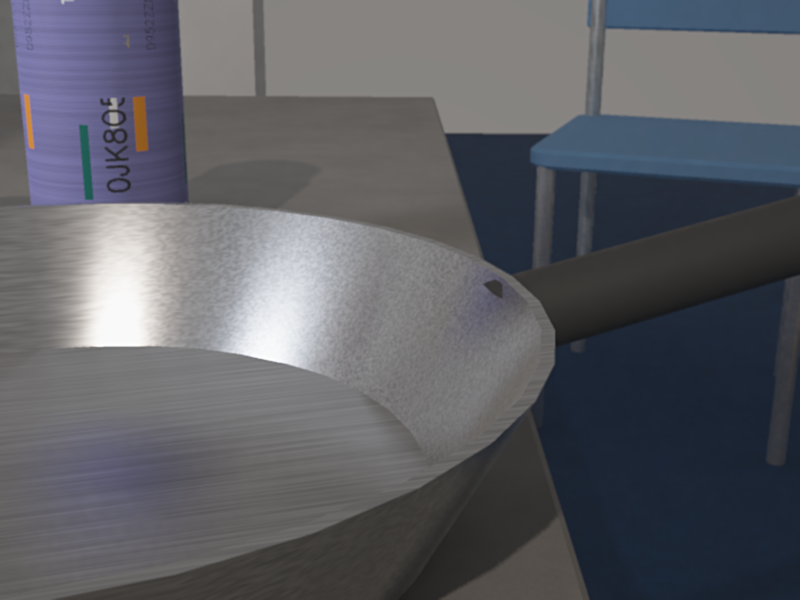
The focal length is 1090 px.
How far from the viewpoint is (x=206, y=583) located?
15.3cm

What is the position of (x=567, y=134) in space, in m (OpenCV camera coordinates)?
(0.274, -0.271, 1.780)

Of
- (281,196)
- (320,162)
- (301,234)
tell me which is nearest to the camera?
(301,234)

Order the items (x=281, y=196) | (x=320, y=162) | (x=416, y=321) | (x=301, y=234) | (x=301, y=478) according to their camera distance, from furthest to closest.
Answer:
1. (x=320, y=162)
2. (x=281, y=196)
3. (x=301, y=234)
4. (x=416, y=321)
5. (x=301, y=478)

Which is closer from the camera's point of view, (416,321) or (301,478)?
(301,478)

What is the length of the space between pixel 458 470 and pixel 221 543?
0.07 meters

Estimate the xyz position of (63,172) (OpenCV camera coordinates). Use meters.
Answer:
(-0.125, -0.047, 0.404)

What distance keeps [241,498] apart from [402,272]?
0.306 feet

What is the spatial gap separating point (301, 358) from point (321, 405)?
0.03 m

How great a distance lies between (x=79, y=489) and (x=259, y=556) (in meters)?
0.12

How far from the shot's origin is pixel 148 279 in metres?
0.35

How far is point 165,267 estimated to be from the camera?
1.164ft

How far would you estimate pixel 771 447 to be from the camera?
5.444ft

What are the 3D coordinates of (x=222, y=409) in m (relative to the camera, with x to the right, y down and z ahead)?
(-0.049, 0.030, 0.301)

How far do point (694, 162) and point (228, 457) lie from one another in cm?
140.0

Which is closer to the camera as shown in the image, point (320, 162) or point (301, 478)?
point (301, 478)

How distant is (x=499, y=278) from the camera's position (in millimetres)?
283

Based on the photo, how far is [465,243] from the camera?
496 mm

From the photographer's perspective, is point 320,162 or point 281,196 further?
point 320,162

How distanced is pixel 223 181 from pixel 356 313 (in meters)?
0.32

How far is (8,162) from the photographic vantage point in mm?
673

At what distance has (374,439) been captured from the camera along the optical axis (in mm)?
284

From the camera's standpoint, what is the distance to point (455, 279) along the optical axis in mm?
301
